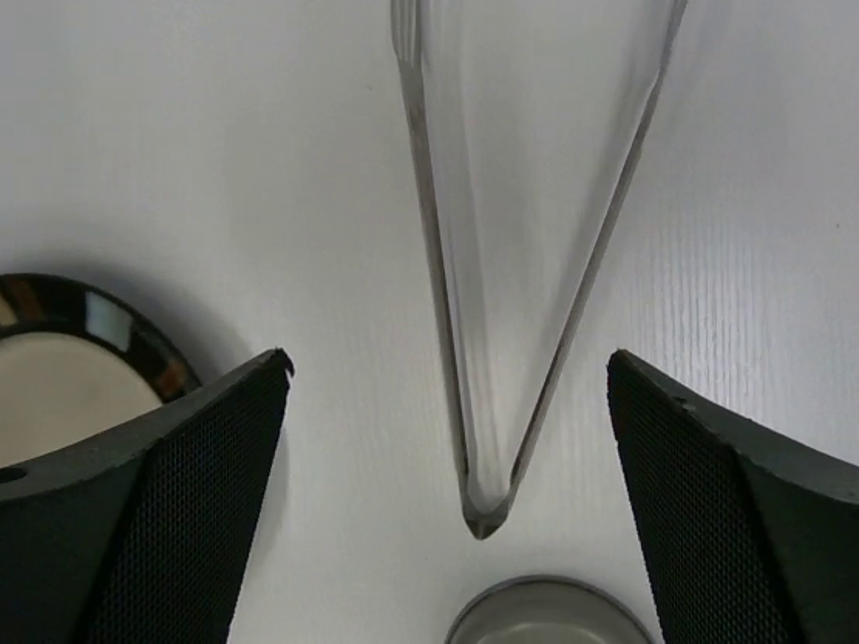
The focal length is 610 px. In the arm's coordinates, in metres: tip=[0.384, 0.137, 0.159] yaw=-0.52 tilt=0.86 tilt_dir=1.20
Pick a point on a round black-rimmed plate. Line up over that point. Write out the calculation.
Round black-rimmed plate: pixel (65, 362)
Going straight down, the gripper lands at: (497, 313)
Gap right in the picture ≈ -0.228 m
Gap up in the picture ≈ -0.029 m
Picture right, in the arm's axes = (cos(yaw), sin(yaw)) = (cos(-0.52), sin(-0.52)) = (0.868, -0.497)
Picture up, in the arm's axes = (-sin(yaw), cos(yaw)) = (0.497, 0.868)
Move = gap right × picture right + gap up × picture up = -0.228 × (0.868, -0.497) + (-0.029) × (0.497, 0.868) = (-0.212, 0.088) m
Goal = tip + move = (0.384, 0.137) + (-0.212, 0.088) = (0.172, 0.225) m
Length of the move = √((-0.212)² + 0.088²) = 0.230 m
Lined up before moving (within 0.02 m)? 0.230 ≥ 0.02, so no
